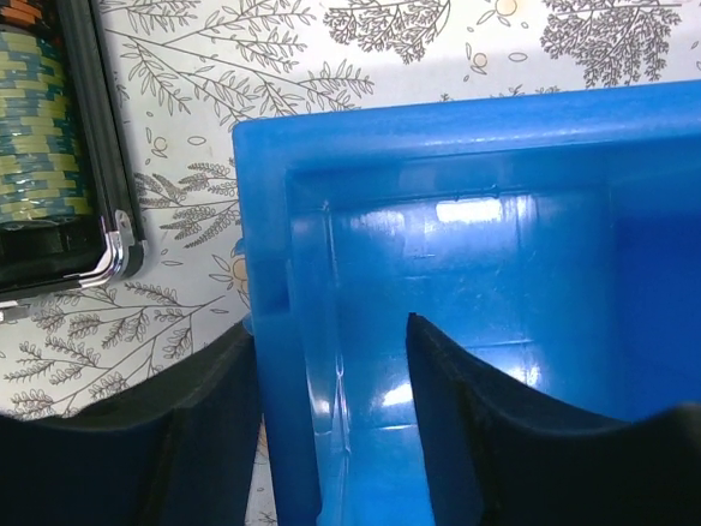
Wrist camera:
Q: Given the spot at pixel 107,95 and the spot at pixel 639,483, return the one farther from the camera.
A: spot at pixel 107,95
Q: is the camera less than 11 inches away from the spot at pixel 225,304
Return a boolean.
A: True
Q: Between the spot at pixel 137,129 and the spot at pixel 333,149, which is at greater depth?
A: spot at pixel 137,129
